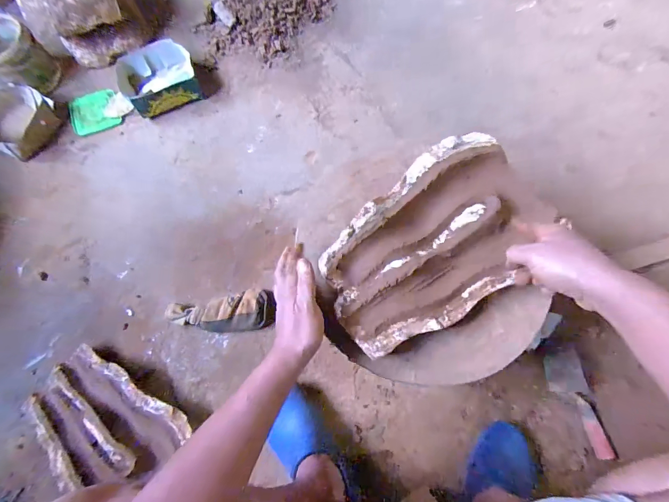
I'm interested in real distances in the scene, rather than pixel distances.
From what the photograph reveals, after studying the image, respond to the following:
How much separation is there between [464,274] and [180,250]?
2.466ft

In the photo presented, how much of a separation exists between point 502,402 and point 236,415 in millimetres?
615

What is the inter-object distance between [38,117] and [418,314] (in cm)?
112.9

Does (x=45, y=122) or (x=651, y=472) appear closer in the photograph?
(x=651, y=472)

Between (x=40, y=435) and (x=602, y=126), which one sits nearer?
(x=40, y=435)

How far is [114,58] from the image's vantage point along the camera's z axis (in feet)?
3.277

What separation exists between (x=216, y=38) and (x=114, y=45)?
0.292 metres

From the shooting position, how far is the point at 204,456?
0.334m

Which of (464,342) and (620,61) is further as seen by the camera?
(620,61)

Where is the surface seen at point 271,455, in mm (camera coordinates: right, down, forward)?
(-118, 382, 625)

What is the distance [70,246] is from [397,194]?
81.7 cm

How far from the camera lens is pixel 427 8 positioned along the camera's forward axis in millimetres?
1273

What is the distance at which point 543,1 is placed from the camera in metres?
1.084

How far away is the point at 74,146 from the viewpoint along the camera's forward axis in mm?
882

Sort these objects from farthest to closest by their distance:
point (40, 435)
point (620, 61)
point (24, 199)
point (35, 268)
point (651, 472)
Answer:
point (620, 61) > point (24, 199) > point (35, 268) > point (40, 435) > point (651, 472)

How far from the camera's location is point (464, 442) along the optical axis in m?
0.689

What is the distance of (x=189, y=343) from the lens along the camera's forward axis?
0.762m

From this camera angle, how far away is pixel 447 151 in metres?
0.500

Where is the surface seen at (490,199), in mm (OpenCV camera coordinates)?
(227, -75, 487)

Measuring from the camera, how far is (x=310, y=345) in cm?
40.1

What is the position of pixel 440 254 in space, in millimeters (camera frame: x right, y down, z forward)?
(153, 6, 482)

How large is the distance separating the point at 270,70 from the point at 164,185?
47.5cm

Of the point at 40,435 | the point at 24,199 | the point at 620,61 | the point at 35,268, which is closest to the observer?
the point at 40,435
